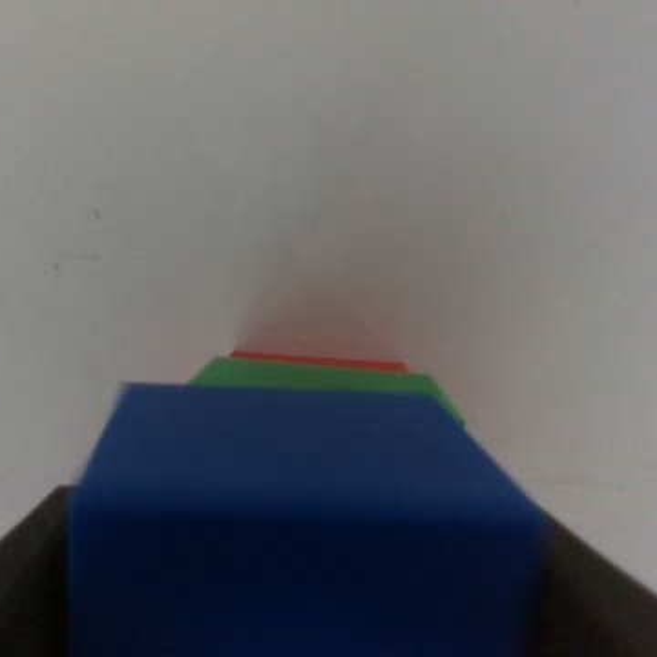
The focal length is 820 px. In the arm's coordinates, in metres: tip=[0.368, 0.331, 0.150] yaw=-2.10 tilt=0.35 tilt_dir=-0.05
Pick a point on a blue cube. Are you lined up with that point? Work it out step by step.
Blue cube: at (303, 522)
Spot straight below the gripper: (280, 546)
Offset right in the picture ≈ 0.005 m
Offset up in the picture ≈ 0.007 m
Picture right, in the arm's axes = (cos(yaw), sin(yaw)) = (cos(-2.10), sin(-2.10)) = (-0.505, -0.863)
Picture up, in the arm's axes = (-sin(yaw), cos(yaw)) = (0.863, -0.505)
Move = offset right · picture right + offset up · picture up = 0.005 · (-0.505, -0.863) + 0.007 · (0.863, -0.505) = (0.004, -0.008) m
Goal = tip + move = (0.368, 0.331) + (0.004, -0.008) = (0.372, 0.323) m
Length of the move = √(0.004² + (-0.008)²) = 0.009 m
Lined up (within 0.02 m)? 0.009 < 0.02, so yes
